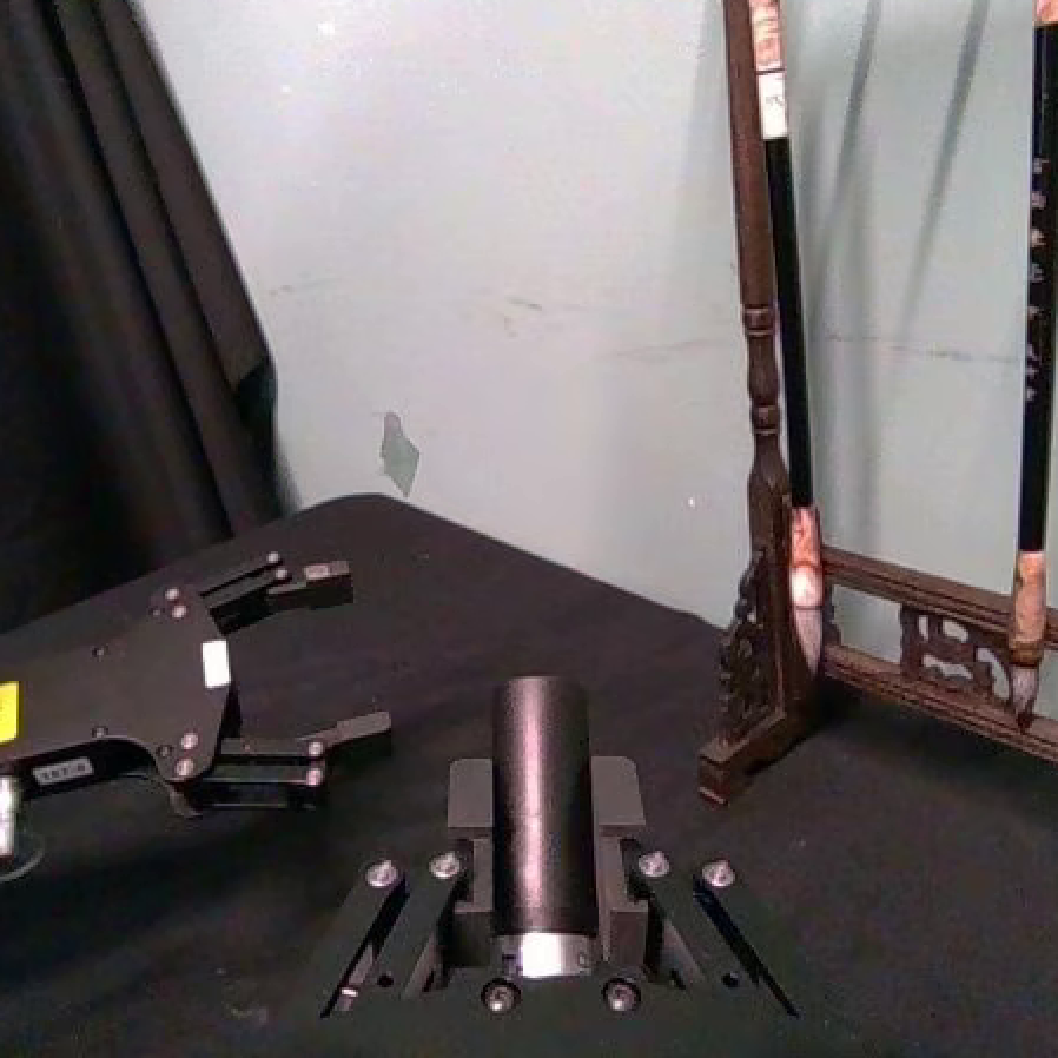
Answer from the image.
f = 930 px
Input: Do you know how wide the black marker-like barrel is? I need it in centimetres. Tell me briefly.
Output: To grasp the black marker-like barrel, the gripper must open about 1.5 cm.
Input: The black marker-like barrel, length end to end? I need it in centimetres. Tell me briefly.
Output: The span of the black marker-like barrel along its longest direction is 3.9 cm.
